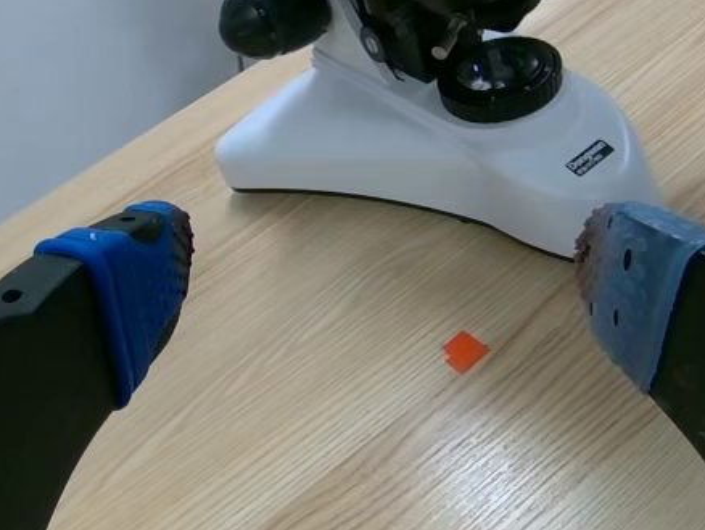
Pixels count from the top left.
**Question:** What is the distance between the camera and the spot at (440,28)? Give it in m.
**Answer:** 0.334 metres

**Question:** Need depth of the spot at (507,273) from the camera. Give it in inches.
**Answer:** 13.9 inches

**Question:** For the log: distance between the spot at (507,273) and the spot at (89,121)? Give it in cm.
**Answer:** 118.5 centimetres

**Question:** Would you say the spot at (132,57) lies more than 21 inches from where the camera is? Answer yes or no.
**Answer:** yes

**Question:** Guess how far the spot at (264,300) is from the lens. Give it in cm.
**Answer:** 39.3 centimetres

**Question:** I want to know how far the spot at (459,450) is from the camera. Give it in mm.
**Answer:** 296 millimetres

